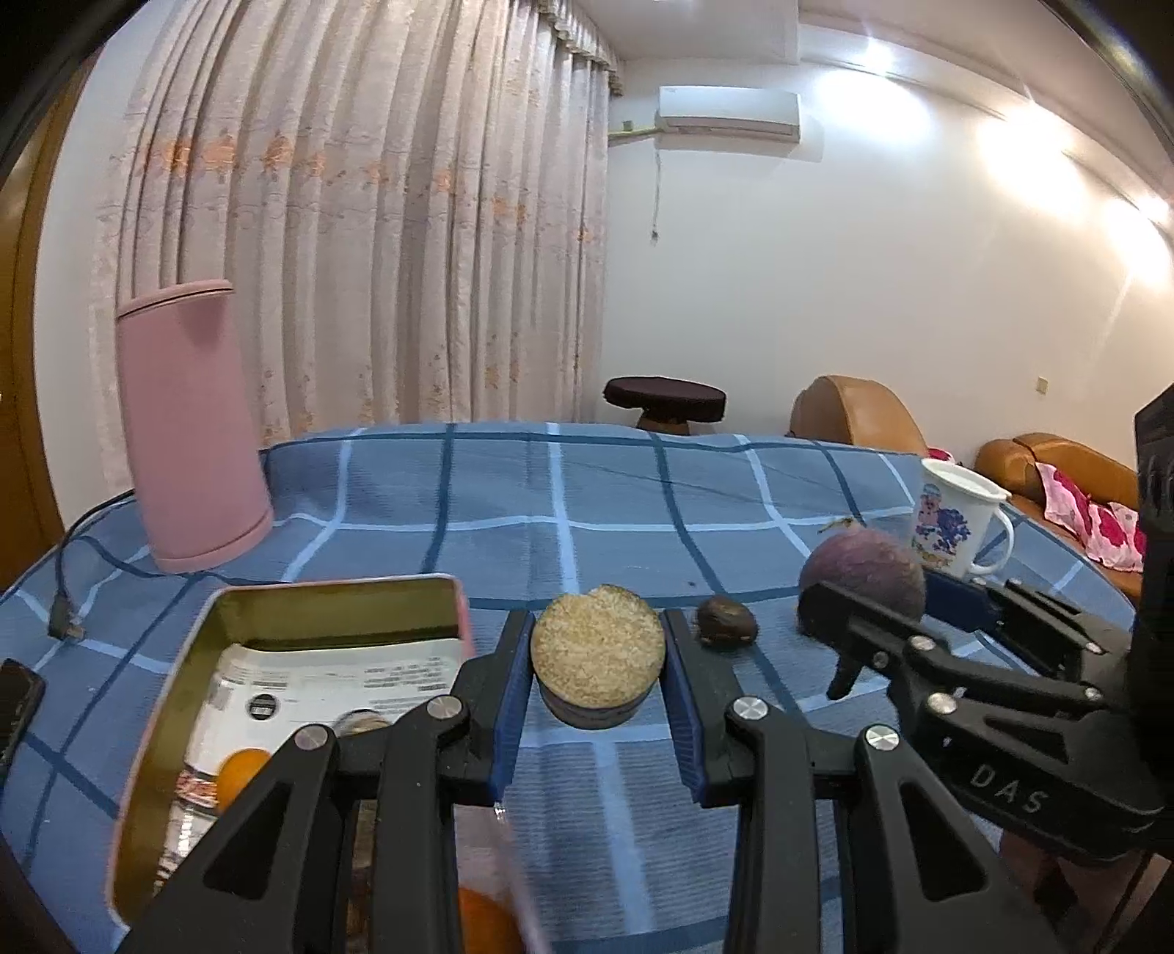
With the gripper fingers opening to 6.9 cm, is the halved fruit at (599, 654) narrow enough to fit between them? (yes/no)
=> Yes.
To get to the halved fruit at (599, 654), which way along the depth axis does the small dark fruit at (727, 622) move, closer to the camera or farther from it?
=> Closer.
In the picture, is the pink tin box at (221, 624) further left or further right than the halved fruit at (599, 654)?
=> Left.
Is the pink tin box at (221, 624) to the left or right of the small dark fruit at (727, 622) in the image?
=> Left.
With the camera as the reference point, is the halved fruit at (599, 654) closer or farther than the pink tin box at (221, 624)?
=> Closer.
